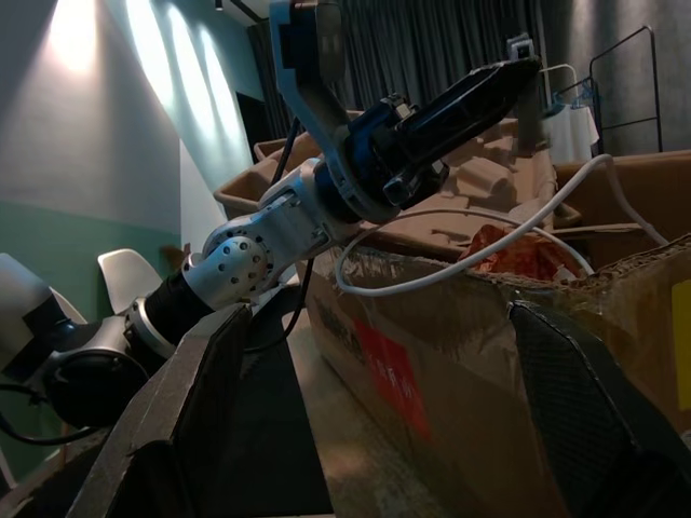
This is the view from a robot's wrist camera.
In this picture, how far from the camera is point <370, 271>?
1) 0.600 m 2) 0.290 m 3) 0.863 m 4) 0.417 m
2) 0.290 m

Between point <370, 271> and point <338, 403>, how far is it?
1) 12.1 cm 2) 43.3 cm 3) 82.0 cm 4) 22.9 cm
4) 22.9 cm

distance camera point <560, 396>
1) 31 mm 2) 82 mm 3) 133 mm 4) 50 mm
2) 82 mm

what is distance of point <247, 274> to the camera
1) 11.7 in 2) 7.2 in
1) 11.7 in

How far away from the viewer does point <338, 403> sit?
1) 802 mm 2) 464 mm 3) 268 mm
2) 464 mm

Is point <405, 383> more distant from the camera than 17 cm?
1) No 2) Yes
2) Yes

